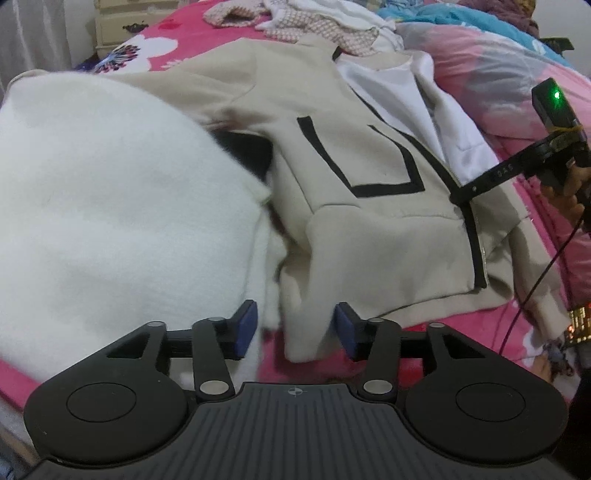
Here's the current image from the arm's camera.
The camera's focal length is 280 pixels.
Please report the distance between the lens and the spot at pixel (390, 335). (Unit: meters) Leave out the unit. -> 0.090
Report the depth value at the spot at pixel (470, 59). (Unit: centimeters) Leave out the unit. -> 40.4
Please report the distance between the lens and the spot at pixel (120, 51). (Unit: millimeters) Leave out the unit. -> 334
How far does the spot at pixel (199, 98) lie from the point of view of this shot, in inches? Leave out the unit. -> 9.9
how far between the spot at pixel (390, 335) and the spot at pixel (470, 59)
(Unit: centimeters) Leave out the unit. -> 62.6
